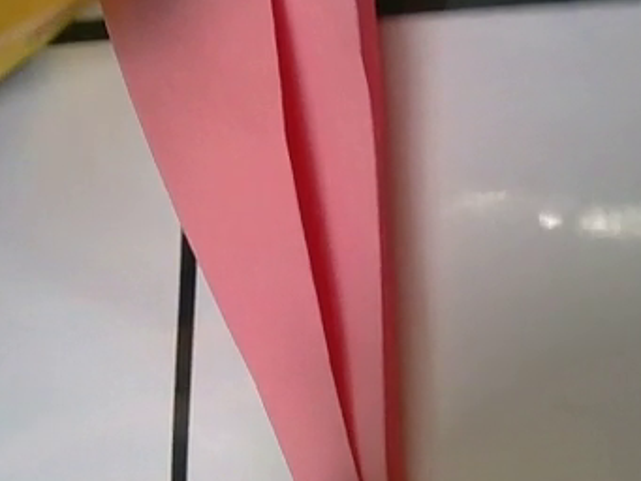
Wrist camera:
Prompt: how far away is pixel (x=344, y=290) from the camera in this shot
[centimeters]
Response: That's 8.8 cm.

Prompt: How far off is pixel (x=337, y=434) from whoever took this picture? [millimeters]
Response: 90 mm or so.

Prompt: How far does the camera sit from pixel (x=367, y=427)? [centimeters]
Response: That's 8.7 cm.

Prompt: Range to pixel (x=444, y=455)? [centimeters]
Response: Close to 8.3 cm.

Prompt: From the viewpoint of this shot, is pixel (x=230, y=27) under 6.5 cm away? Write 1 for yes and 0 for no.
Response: 0

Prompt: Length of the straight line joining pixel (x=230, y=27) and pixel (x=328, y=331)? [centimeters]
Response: approx 4.1 cm

